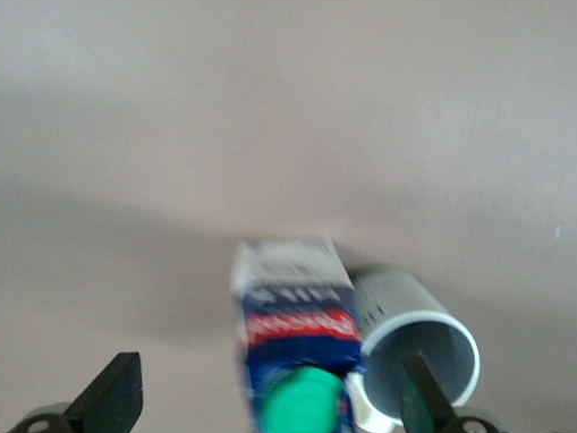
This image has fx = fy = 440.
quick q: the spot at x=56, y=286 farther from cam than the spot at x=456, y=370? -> yep
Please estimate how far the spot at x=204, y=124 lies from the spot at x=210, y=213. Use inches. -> roughly 2.8 in
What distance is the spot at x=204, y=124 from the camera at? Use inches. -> 13.3 in.
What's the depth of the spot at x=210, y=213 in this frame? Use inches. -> Depth: 13.9 in.
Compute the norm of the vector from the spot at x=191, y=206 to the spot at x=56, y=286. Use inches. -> Straight line: 5.1 in.
